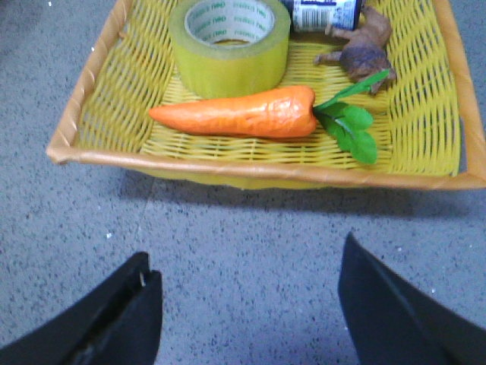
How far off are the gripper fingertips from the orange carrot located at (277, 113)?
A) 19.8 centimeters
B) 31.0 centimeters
A)
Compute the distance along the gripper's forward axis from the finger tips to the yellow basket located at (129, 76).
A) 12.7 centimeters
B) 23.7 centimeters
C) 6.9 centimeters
B)
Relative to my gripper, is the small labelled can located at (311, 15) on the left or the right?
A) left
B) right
B)
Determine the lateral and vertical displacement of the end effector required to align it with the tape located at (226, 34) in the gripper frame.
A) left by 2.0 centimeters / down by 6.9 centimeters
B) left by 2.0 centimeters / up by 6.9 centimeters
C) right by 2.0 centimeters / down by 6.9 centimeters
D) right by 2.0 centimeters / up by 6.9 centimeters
B)
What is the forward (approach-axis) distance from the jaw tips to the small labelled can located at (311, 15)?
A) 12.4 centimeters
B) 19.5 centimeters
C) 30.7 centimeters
C)
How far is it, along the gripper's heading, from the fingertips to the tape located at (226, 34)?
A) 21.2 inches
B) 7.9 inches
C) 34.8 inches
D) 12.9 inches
D)
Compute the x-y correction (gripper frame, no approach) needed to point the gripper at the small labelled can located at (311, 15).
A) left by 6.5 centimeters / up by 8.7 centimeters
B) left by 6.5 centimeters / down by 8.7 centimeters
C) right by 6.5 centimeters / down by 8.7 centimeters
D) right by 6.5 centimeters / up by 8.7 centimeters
D)
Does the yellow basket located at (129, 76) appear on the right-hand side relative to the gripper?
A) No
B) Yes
A)
